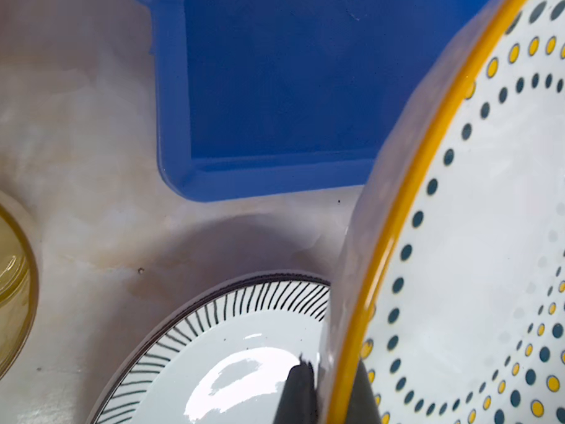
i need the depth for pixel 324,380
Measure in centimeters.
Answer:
7.9 centimeters
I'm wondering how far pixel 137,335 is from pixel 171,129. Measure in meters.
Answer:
0.147 meters
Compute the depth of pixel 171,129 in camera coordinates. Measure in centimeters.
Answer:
16.7 centimeters
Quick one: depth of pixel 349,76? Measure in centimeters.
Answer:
29.7 centimeters
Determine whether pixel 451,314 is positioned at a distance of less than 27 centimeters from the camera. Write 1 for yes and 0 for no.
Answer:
1
